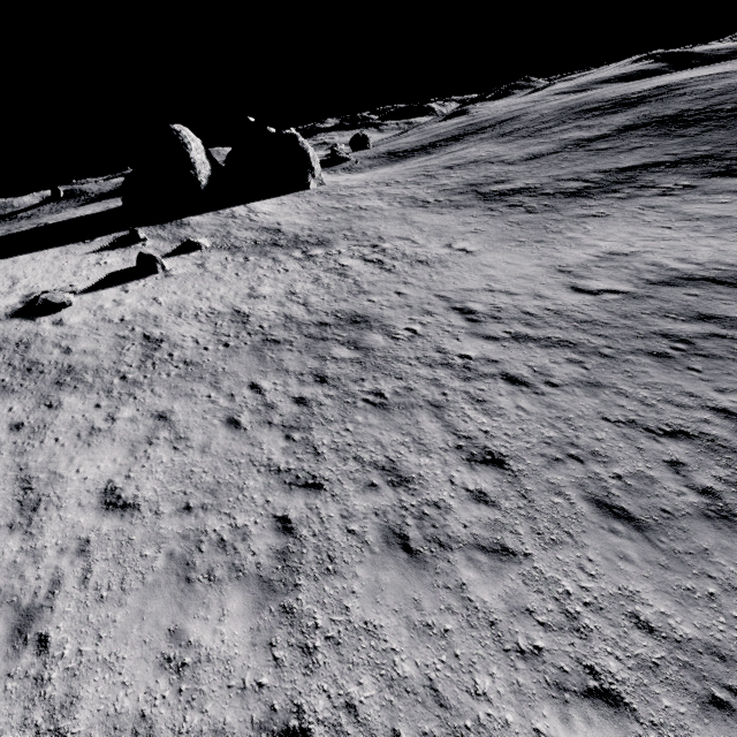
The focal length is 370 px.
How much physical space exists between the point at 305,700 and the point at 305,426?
5.83 meters

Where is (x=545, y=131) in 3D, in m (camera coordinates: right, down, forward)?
(22.37, -29.94, 46.62)

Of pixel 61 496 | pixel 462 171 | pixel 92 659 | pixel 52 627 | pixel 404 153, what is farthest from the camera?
pixel 404 153

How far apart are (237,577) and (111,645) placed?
6.82ft

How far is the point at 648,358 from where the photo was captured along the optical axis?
1052cm

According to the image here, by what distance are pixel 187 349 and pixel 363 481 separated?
9.73 metres

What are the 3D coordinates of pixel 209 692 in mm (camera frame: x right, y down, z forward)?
(-2353, 4783, 5438)

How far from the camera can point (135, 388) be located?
40.1 feet

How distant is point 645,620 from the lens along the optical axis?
18.2ft

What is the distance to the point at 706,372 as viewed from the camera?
9664 millimetres

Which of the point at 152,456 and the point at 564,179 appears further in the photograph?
the point at 564,179

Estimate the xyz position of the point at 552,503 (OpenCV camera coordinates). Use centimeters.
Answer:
(365, 269, 733)

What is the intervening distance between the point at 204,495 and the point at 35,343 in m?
12.5

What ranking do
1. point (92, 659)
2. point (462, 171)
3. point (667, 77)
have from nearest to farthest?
1. point (92, 659)
2. point (462, 171)
3. point (667, 77)

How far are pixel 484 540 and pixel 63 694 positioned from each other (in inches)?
279

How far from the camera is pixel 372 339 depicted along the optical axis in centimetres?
1370

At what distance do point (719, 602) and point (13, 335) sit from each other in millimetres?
23213

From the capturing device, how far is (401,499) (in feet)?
25.6

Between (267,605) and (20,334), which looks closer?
(267,605)

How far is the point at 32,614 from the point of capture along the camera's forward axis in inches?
258

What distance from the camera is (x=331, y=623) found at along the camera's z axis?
6023 millimetres

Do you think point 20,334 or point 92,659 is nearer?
point 92,659

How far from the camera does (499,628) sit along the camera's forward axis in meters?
5.70
